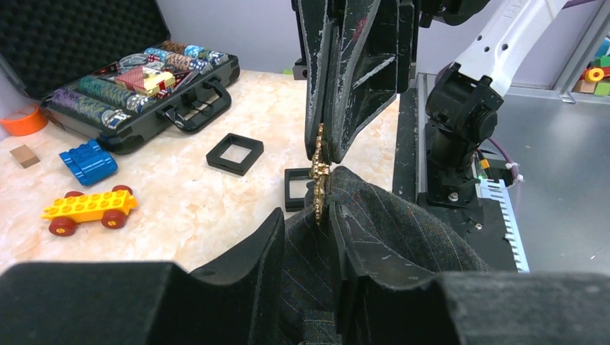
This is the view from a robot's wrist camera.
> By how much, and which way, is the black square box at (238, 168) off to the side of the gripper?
11.3 cm to the left.
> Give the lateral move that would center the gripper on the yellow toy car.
27.5 cm to the left.
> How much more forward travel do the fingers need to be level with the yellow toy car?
Around 15.1 cm.
